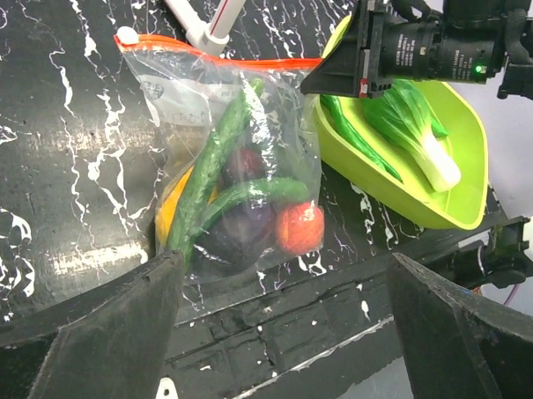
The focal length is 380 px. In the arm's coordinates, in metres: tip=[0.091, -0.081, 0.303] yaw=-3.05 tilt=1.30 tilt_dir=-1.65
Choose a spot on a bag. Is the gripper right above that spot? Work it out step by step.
Bag: at (240, 216)
Going straight down, the gripper lands at: (136, 323)
Offset right in the picture: about 0.070 m
Offset up in the picture: about 0.101 m
Picture right, in the arm's axes = (cos(yaw), sin(yaw)) = (cos(-3.05), sin(-3.05)) = (-0.996, -0.091)
Picture up, in the arm's axes = (-sin(yaw), cos(yaw)) = (0.091, -0.996)
Move = offset right * picture right + offset up * picture up = 0.070 * (-0.996, -0.091) + 0.101 * (0.091, -0.996) = (-0.061, -0.107) m
Goal = tip + move = (0.091, -0.081) + (-0.061, -0.107) = (0.030, -0.188) m
Distance to move = sqrt((-0.061)^2 + (-0.107)^2) = 0.123 m
Lined up (within 0.02 m)? 0.123 >= 0.02, so no
